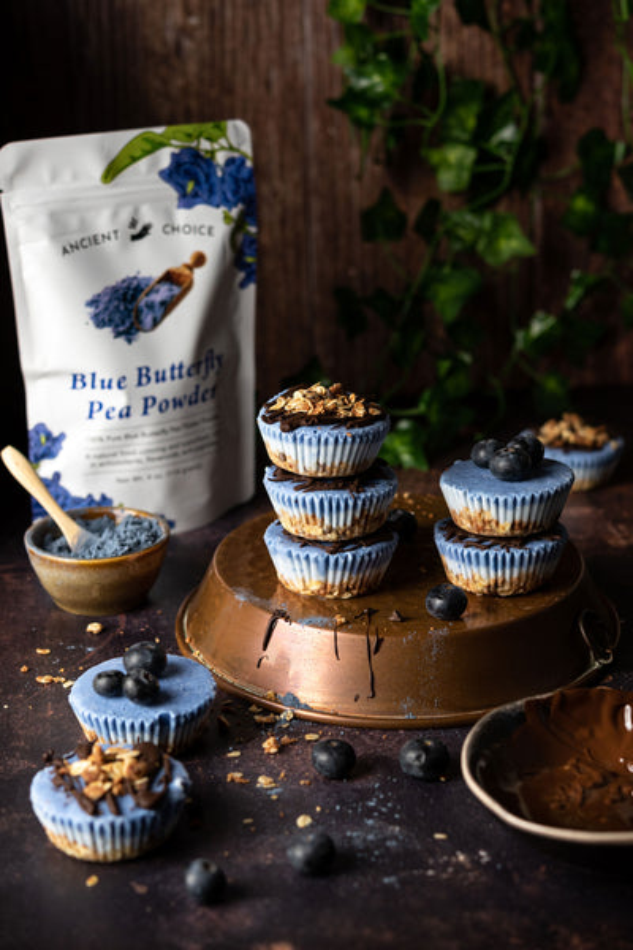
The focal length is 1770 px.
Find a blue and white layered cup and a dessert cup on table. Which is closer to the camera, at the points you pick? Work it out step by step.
Blue and white layered cup: pixel (105, 822), depth ≈ 75.3 cm
Dessert cup on table: pixel (331, 502), depth ≈ 87.2 cm
Comparison: 75.3 < 87.2
Closer to the camera: blue and white layered cup
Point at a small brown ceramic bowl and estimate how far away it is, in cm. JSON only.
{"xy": [97, 572], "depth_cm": 95.0}
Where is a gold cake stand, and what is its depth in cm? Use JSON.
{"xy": [391, 635], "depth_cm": 85.4}
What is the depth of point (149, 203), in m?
1.027
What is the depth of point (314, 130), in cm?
124.4
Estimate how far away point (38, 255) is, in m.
1.001
